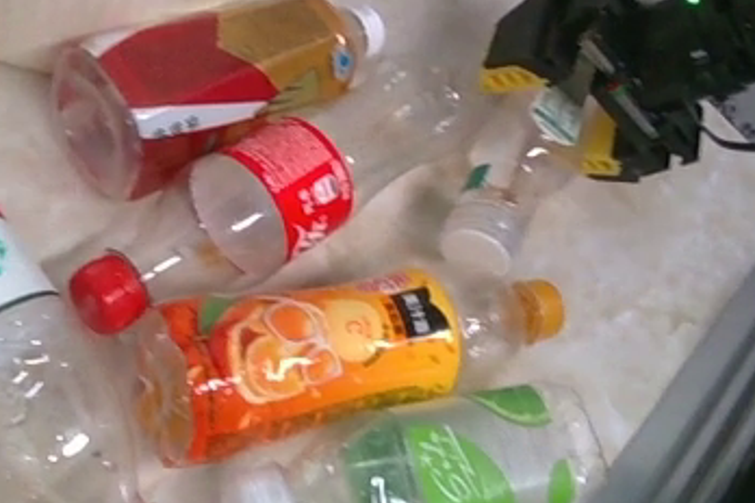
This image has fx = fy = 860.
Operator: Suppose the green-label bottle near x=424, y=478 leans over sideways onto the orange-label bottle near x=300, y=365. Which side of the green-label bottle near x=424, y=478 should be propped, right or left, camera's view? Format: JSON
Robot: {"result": "left"}
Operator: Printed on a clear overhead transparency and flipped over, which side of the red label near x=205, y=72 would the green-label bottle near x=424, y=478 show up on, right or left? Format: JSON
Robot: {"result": "left"}
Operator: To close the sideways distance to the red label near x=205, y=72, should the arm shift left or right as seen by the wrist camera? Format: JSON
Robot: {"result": "left"}
